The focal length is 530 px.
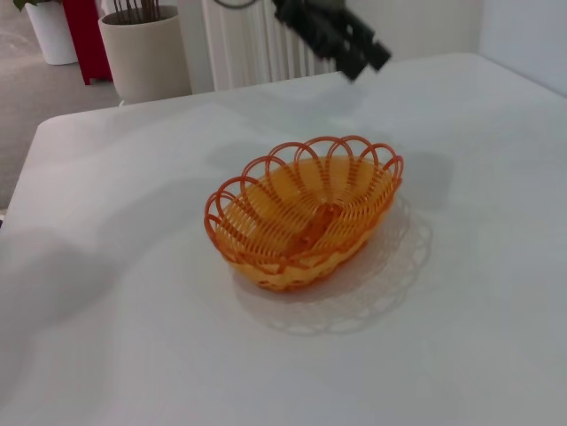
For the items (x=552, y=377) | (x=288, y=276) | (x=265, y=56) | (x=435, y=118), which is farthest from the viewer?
(x=265, y=56)

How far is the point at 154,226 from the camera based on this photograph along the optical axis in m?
0.441

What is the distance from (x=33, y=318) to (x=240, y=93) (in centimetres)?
41.5

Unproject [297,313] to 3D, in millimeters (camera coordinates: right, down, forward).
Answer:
(5, 63, 341)

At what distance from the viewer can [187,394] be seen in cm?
29.6

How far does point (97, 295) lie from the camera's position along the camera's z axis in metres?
0.373

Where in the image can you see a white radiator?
[252,45]

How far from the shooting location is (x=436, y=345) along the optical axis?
12.22 inches

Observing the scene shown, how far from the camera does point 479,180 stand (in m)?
0.459

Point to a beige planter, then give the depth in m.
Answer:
[145,52], 1.681 m

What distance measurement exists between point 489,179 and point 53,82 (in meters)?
2.367

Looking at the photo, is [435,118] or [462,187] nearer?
[462,187]

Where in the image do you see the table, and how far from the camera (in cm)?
[106,319], 35.2 cm

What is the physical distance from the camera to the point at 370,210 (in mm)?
398

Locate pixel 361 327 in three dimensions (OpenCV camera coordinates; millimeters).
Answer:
(44, 69, 327)

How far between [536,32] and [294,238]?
16.51 inches

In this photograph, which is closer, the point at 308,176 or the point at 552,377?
the point at 552,377

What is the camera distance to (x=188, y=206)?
18.29 inches

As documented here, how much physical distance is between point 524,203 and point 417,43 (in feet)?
1.857

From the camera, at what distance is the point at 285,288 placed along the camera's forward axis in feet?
1.178
